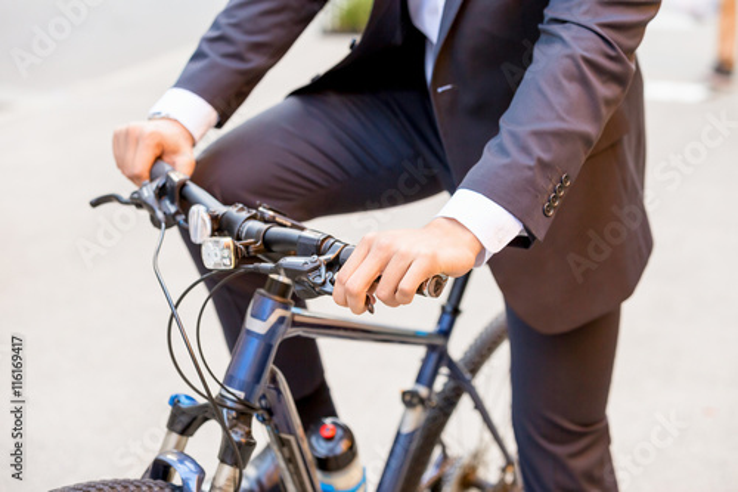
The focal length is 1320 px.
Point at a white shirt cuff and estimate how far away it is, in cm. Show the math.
Position in the image: (483, 220)
Edges: (452, 197), (509, 241)
Span in the image = √((509 − 452)² + (241 − 197)²) = 72 px
True span ≈ 8.6 cm
Depth = focal length × true span / span in the image = 1320 × 8.6 / 72 = 157.7 cm
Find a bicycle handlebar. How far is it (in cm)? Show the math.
Position in the image: (263, 226)
Edges: (151, 176), (437, 294)
Span in the image = √((437 − 151)² + (294 − 176)²) = 309 px
True span ≈ 37.4 cm
Depth = focal length × true span / span in the image = 1320 × 37.4 / 309 = 159.8 cm
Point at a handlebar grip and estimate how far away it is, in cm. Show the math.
Position in the image: (422, 288)
Edges: (341, 253), (442, 290)
Span in the image = √((442 − 341)² + (290 − 253)²) = 108 px
True span ≈ 11.7 cm
Depth = focal length × true span / span in the image = 1320 × 11.7 / 108 = 143.0 cm
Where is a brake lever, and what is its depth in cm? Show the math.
Position in the image: (145, 203)
Edges: (90, 200), (176, 210)
Span in the image = √((176 − 90)² + (210 − 200)²) = 87 px
True span ≈ 11.5 cm
Depth = focal length × true span / span in the image = 1320 × 11.5 / 87 = 174.5 cm
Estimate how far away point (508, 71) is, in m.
1.81
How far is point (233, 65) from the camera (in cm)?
198.4
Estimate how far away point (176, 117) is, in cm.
192.8
